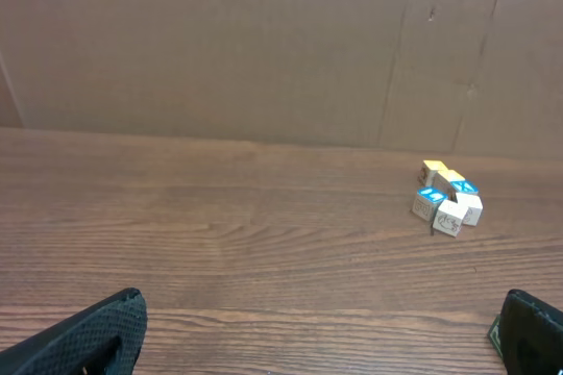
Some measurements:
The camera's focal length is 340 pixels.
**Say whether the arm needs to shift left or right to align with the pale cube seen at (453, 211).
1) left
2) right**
2) right

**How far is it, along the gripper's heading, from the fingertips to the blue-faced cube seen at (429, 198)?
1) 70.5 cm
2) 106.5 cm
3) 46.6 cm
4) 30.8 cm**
4) 30.8 cm

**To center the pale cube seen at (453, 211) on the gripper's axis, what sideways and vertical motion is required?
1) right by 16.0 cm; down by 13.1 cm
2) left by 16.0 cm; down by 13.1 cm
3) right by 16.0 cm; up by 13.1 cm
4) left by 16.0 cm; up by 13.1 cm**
1) right by 16.0 cm; down by 13.1 cm

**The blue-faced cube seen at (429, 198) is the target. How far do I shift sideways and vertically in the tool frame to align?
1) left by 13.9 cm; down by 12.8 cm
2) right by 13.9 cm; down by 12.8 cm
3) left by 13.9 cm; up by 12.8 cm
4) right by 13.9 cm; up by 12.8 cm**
2) right by 13.9 cm; down by 12.8 cm

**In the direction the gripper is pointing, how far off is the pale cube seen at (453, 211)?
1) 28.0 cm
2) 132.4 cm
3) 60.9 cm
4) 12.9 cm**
1) 28.0 cm

